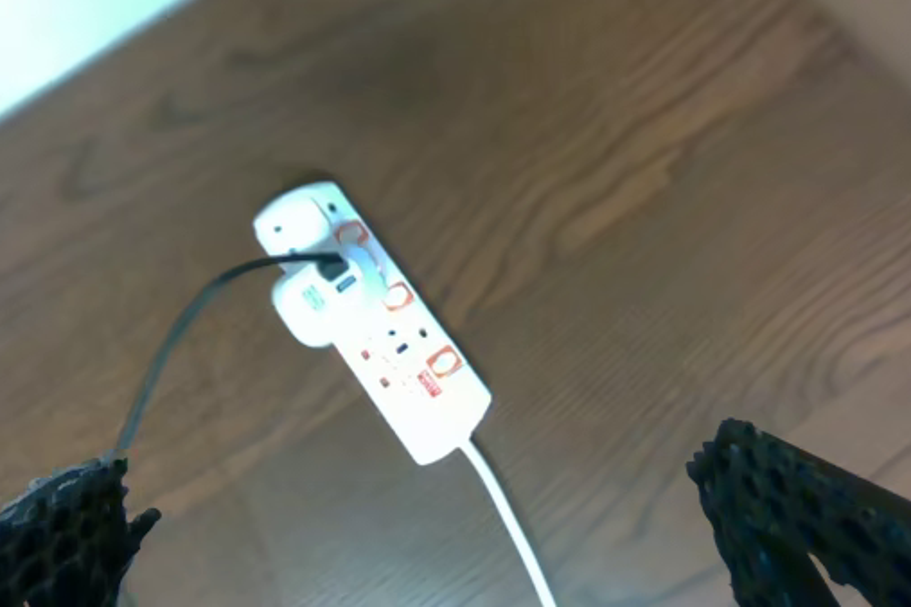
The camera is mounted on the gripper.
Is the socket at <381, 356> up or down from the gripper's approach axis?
down

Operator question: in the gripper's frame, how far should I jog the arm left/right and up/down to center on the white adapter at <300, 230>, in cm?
left 6.5 cm and down 6.5 cm

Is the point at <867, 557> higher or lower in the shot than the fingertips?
lower

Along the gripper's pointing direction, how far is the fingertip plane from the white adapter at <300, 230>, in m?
about 0.310 m

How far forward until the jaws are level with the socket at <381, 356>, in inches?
about 10.2 in

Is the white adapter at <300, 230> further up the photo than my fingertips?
yes

